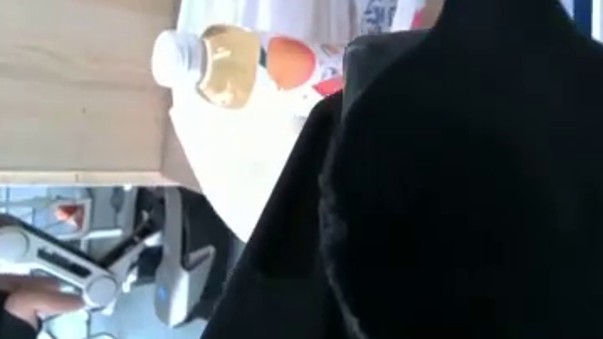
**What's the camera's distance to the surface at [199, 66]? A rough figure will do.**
39 cm.

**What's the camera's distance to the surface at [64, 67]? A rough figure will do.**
76 cm.

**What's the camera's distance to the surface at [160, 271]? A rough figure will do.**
208 cm.

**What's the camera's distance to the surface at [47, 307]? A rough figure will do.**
294 cm.

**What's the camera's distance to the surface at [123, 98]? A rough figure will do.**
81 cm.

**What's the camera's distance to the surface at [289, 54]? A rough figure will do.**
42 cm.

